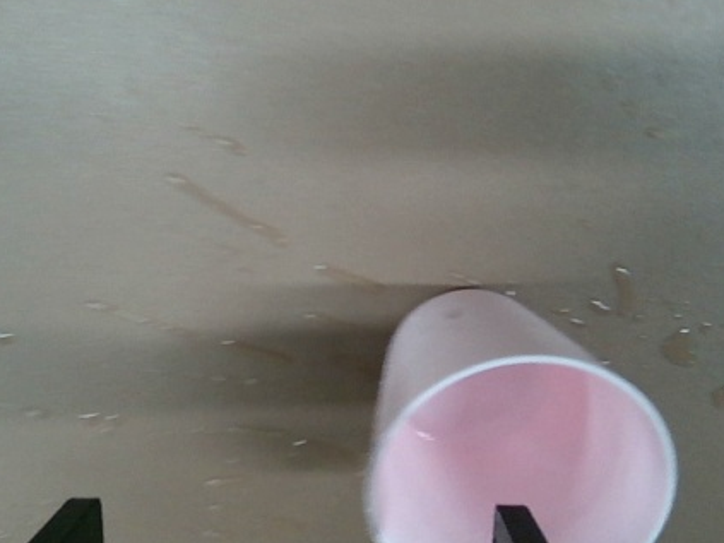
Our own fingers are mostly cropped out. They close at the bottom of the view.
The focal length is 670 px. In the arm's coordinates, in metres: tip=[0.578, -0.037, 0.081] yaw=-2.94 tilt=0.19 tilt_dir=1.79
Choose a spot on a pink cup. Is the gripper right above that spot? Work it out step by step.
Pink cup: pixel (493, 449)
Spot straight below the gripper: (312, 388)
Error right in the picture ~ 0.067 m
Error up in the picture ~ -0.019 m
Picture right, in the arm's axes = (cos(yaw), sin(yaw)) = (cos(-2.94), sin(-2.94)) = (-0.980, -0.200)
Picture up, in the arm's axes = (-sin(yaw), cos(yaw)) = (0.200, -0.980)
Move = error right * picture right + error up * picture up = 0.067 * (-0.980, -0.200) + (-0.019) * (0.200, -0.980) = (-0.069, 0.005) m
Target = tip + move = (0.578, -0.037) + (-0.069, 0.005) = (0.509, -0.032) m
Length of the move = sqrt((-0.069)**2 + 0.005**2) = 0.069 m
Lined up (within 0.02 m)? 0.069 >= 0.02, so no
